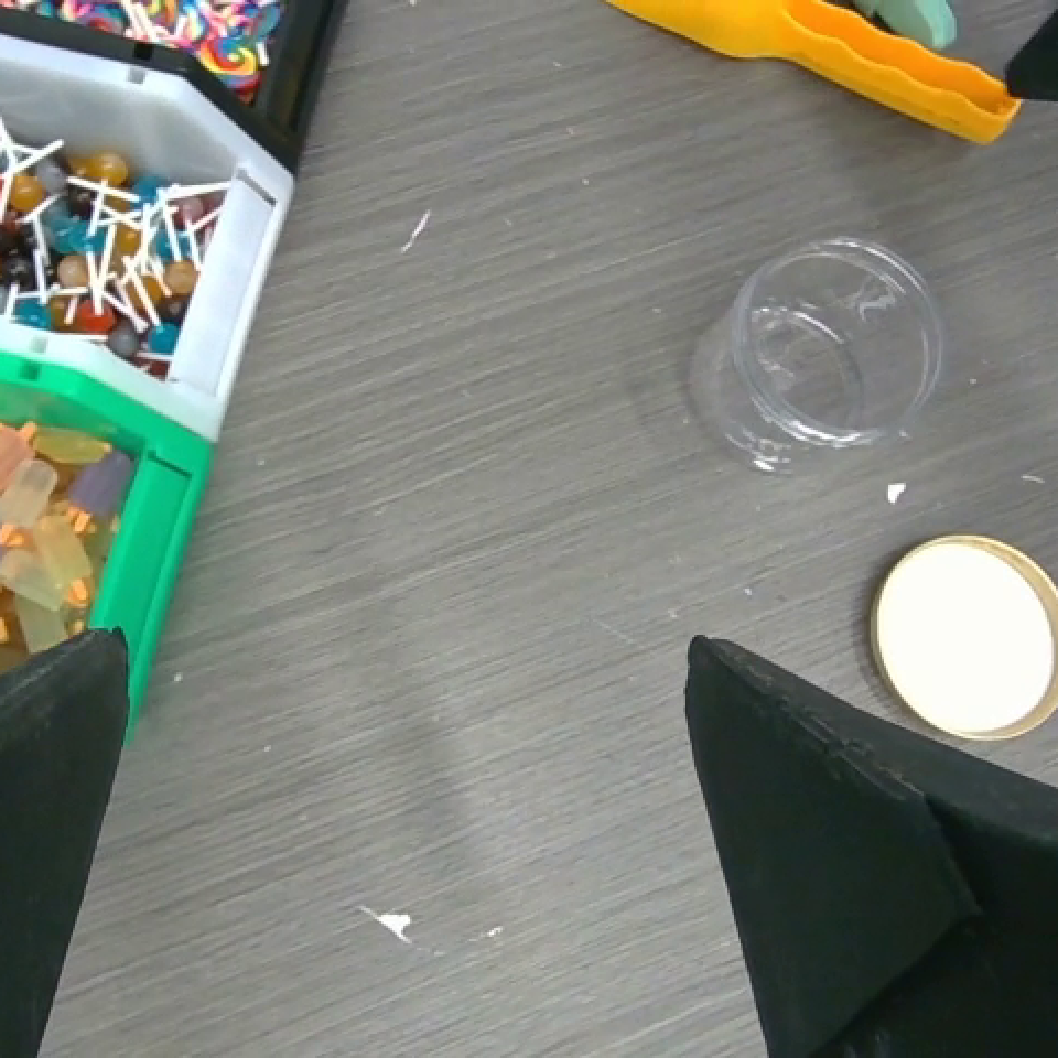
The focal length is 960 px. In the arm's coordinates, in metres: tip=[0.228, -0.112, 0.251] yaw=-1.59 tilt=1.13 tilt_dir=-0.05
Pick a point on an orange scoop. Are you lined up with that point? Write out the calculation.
Orange scoop: at (845, 49)
Where the gripper would land if lowered straight down: (375, 732)
Gap right in the picture ~ 0.212 m
Gap up in the picture ~ 0.308 m
Picture right, in the arm's axes = (cos(yaw), sin(yaw)) = (cos(-1.59), sin(-1.59)) = (-0.019, -1.000)
Picture up, in the arm's axes = (-sin(yaw), cos(yaw)) = (1.000, -0.019)
Move = gap right * picture right + gap up * picture up = 0.212 * (-0.019, -1.000) + 0.308 * (1.000, -0.019) = (0.304, -0.218) m
Target = tip + move = (0.228, -0.112) + (0.304, -0.218) = (0.532, -0.330) m
Distance to move = sqrt(0.304**2 + (-0.218)**2) = 0.374 m
Lined up (within 0.02 m)? 0.374 >= 0.02, so no
